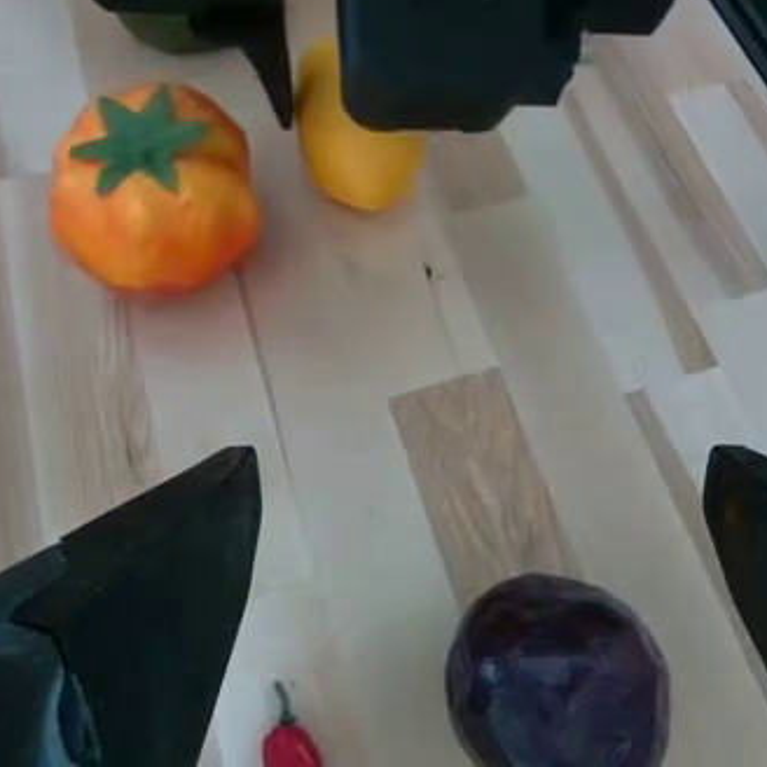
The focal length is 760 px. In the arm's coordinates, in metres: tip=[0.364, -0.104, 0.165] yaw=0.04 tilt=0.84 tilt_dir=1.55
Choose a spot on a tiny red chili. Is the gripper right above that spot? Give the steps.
Tiny red chili: at (284, 730)
Where the gripper would land: (413, 642)
Offset right in the picture ≈ -0.041 m
Offset up in the picture ≈ -0.027 m
Picture right, in the arm's axes = (cos(yaw), sin(yaw)) = (cos(0.04), sin(0.04)) = (0.999, 0.040)
Picture up, in the arm's axes = (-sin(yaw), cos(yaw)) = (-0.040, 0.999)
Move = offset right × picture right + offset up × picture up = -0.041 × (0.999, 0.040) + (-0.027) × (-0.040, 0.999) = (-0.040, -0.029) m
New position = tip + move = (0.364, -0.104) + (-0.040, -0.029) = (0.324, -0.133) m
Length of the move = √((-0.040)² + (-0.029)²) = 0.049 m
Lined up (within 0.02 m)? 0.049 ≥ 0.02, so no
